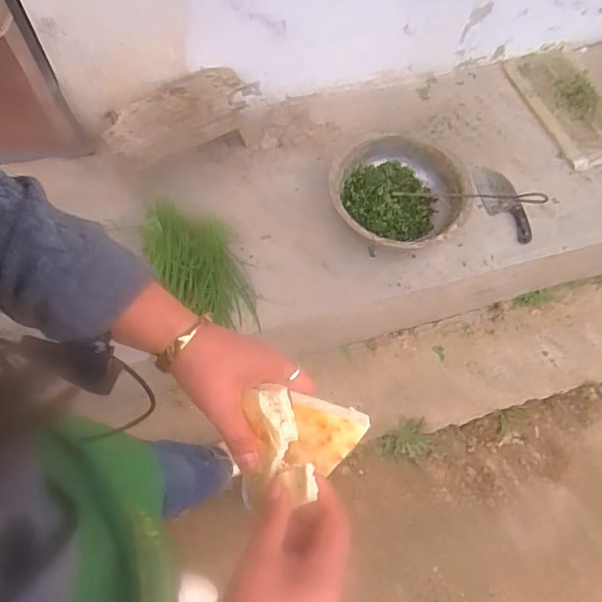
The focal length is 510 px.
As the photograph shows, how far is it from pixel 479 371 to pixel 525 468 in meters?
0.272

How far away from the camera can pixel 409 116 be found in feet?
4.711

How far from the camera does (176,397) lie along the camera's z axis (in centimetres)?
132.7

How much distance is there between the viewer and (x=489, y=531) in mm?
1272

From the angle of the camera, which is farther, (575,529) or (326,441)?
(575,529)

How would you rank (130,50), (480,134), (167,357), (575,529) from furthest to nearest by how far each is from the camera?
(480,134) > (575,529) > (130,50) > (167,357)

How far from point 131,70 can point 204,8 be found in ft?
0.735

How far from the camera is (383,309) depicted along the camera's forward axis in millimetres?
1239

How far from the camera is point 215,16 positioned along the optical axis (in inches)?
44.73

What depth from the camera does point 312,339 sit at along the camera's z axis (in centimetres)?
126.8

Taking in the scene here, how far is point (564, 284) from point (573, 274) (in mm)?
70

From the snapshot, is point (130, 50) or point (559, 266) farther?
point (559, 266)

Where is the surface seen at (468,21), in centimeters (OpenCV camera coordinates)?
(44.7, -74.4, 136.8)

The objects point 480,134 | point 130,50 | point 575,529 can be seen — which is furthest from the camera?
point 480,134

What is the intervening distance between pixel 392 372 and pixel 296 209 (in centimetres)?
51.8

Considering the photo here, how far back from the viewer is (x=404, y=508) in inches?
50.40

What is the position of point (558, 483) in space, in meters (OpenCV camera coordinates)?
(0.668, 0.473, 1.333)

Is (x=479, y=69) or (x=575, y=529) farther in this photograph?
(x=479, y=69)

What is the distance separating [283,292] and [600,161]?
36.77 inches

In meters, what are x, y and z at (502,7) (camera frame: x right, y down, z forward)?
(0.533, -0.775, 1.359)

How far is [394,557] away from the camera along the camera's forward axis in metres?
1.234

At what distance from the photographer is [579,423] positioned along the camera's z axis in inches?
55.07

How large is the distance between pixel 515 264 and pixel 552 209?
0.661 ft
